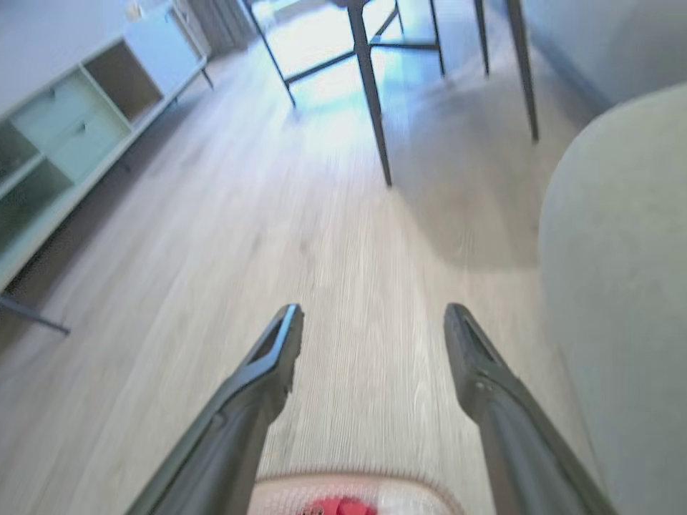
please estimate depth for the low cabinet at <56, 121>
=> Roughly 144 cm.
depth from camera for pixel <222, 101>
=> It's 219 cm away.
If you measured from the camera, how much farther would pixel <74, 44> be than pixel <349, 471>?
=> Roughly 142 cm.
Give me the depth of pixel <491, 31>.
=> Maybe 135 cm.
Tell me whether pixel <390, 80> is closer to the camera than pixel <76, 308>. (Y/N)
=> N
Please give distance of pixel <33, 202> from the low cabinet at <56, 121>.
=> Straight line: 35 cm.
